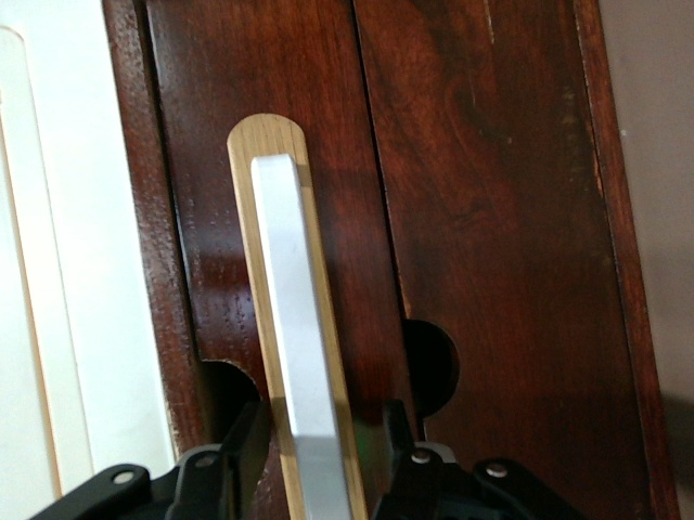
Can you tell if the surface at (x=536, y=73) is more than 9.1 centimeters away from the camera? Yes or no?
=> yes
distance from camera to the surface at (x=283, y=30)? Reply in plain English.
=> Seen from the camera, the surface at (x=283, y=30) lies at a depth of 16.3 centimeters.
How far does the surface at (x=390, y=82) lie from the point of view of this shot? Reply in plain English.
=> From the viewpoint of this photo, the surface at (x=390, y=82) is 16.9 centimeters away.
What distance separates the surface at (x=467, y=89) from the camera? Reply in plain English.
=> The surface at (x=467, y=89) is at a depth of 17.3 centimeters.
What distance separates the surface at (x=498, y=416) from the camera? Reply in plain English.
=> From where the picture was taken, the surface at (x=498, y=416) is about 17.5 centimeters away.
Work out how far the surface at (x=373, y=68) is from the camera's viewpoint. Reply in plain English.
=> From the lens, the surface at (x=373, y=68) is about 16.8 centimeters away.
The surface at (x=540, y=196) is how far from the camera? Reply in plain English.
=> The estimated depth of the surface at (x=540, y=196) from the camera is 17.7 centimeters.
